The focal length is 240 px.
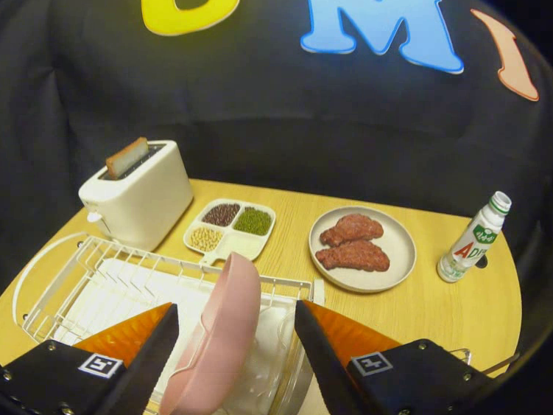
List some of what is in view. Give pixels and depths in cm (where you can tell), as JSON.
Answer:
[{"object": "boxy toaster", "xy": [141, 194], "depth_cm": 37.0}, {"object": "wire dish rack", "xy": [86, 284]}, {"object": "white four-part dish", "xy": [230, 231], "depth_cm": 46.4}, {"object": "round beige plate", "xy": [399, 253], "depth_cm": 41.6}, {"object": "wooden counter", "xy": [425, 309], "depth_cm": 31.8}, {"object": "small bottle", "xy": [474, 238]}]

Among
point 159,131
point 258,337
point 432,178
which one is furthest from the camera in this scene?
point 159,131

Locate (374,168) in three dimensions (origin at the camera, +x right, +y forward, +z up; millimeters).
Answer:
(246, 561, 110)

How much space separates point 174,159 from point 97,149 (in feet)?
1.624

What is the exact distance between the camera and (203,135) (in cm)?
60.2

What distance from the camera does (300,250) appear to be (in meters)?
0.442

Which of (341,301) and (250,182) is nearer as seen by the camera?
(341,301)

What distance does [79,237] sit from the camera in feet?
1.428

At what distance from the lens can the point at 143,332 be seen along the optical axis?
9.2 cm

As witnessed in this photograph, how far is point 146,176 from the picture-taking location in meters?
0.381

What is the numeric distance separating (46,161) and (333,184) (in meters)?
0.976

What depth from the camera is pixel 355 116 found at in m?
0.493

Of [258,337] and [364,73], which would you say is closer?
[258,337]

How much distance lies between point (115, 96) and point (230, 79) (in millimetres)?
373

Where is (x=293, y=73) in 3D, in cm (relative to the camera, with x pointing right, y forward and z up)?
(4.9, 45.9, 33.9)

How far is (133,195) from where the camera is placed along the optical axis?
351 millimetres

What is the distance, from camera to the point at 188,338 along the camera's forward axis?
27.1 centimetres

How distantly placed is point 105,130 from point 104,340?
2.685ft
